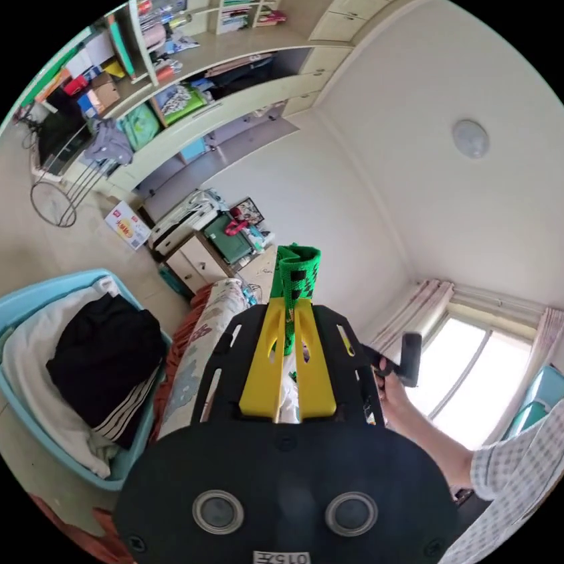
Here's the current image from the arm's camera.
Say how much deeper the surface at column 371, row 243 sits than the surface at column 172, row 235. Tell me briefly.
103 cm behind.
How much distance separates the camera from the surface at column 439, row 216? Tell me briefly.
The depth is 178 cm.
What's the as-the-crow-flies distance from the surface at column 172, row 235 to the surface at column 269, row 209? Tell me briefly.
Around 115 cm, point to point.
